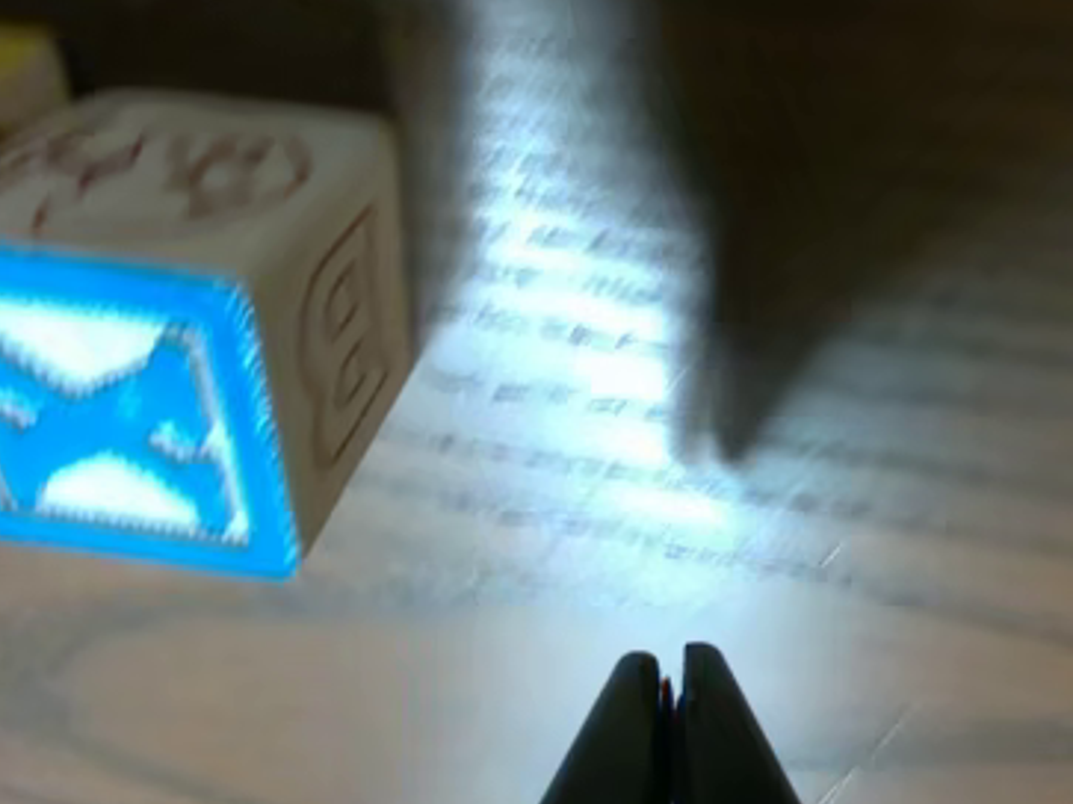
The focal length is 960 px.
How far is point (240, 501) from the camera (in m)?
0.075
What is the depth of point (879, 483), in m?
0.104
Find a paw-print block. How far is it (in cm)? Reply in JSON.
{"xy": [134, 291], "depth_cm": 6.4}
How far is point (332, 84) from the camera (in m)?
0.087
